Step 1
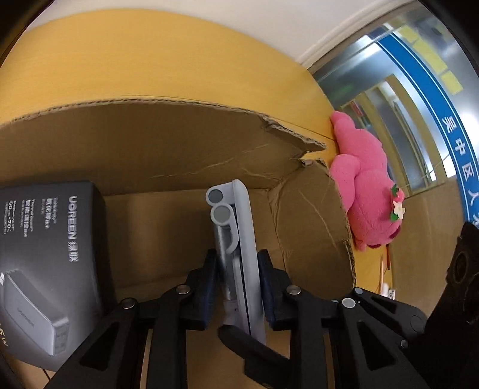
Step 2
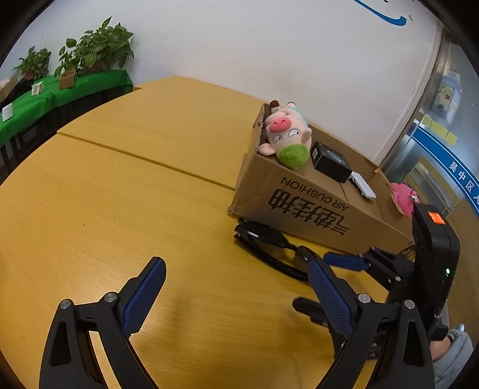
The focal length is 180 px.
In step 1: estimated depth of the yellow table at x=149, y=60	17 centimeters.
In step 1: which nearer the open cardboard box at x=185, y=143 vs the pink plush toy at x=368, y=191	The open cardboard box.
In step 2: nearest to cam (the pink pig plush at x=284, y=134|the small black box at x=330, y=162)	The pink pig plush.
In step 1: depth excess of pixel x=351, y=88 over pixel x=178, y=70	30 centimeters.
